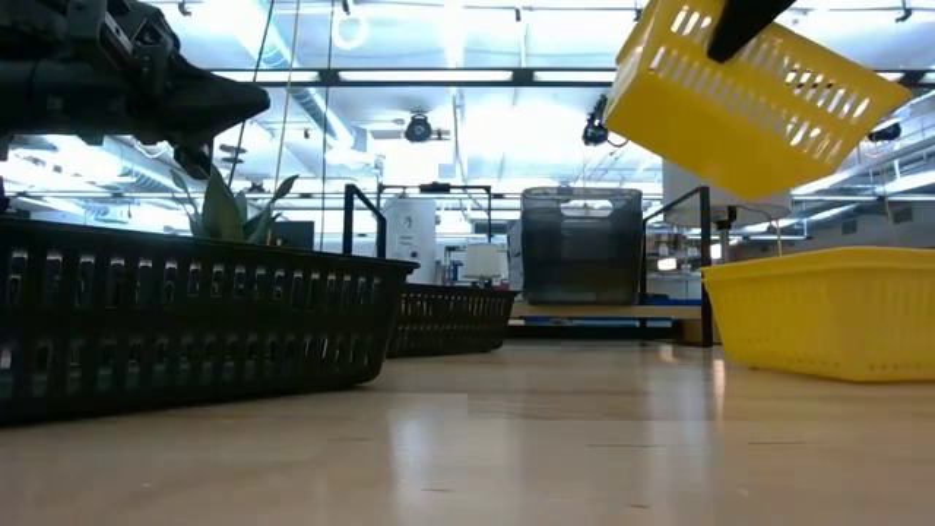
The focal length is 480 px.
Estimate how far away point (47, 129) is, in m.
0.370
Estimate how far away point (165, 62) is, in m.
0.358
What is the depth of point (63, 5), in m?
0.383
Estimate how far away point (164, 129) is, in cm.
39.4
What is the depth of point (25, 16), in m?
0.358
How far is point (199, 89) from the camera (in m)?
0.375
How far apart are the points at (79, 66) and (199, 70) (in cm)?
8.1
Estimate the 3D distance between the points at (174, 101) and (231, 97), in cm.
4.0
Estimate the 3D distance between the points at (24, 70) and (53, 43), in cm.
5.1
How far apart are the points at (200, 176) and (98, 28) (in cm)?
17.0
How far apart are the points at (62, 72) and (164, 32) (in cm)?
8.9
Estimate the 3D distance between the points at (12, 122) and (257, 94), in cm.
17.7
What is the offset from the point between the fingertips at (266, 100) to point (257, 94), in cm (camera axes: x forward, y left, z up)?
-0.9, 0.4, 0.2
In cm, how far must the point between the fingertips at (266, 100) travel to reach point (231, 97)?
2.8
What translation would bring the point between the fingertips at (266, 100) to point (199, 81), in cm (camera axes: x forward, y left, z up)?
-2.2, 4.4, 0.8
